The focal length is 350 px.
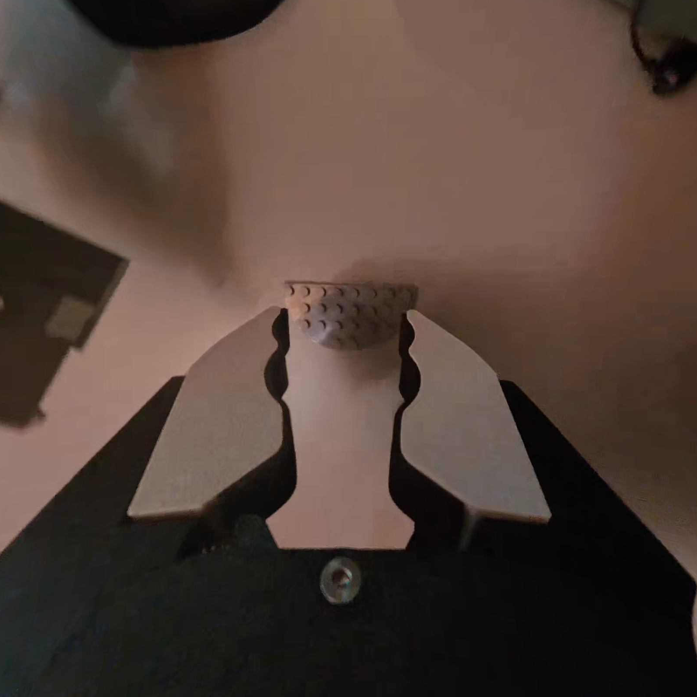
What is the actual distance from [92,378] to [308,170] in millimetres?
178

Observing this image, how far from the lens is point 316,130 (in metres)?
0.15

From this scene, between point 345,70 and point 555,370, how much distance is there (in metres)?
0.16

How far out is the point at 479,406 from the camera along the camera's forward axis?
3.35 inches

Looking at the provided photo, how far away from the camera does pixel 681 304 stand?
139 mm

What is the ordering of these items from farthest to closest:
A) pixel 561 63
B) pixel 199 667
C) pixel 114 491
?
pixel 561 63, pixel 114 491, pixel 199 667

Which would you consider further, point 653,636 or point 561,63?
point 561,63

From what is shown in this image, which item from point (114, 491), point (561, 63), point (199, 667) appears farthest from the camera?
point (561, 63)

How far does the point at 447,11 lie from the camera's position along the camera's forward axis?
0.440 feet

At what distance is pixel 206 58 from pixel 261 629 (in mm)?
211

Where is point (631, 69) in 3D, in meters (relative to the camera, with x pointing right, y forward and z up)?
(0.104, 0.126, 0.103)

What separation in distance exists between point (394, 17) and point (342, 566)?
189 mm

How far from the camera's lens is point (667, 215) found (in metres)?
0.13

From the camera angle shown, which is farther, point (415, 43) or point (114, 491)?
point (415, 43)

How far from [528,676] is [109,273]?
174mm

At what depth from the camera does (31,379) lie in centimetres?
11.4

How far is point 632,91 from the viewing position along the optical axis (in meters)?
0.13

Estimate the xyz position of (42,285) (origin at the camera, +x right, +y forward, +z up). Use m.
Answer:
(-0.112, 0.127, 0.023)

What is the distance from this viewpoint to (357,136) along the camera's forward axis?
152 mm

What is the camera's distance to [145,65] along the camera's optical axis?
0.16m

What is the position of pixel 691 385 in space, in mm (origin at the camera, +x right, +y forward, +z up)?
(140, 144, -15)

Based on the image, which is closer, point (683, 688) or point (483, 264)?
point (683, 688)
